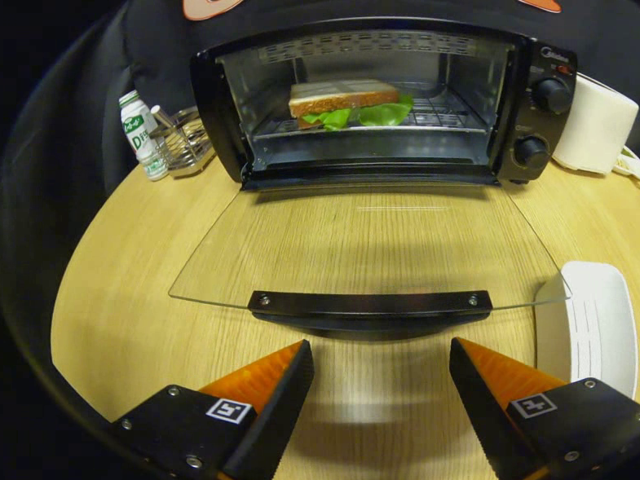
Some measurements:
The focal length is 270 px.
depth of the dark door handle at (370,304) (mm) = 132
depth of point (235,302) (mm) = 203
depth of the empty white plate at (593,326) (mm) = 88
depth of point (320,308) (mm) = 137
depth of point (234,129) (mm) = 217
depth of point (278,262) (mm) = 221
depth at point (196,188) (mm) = 324
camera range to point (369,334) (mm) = 163
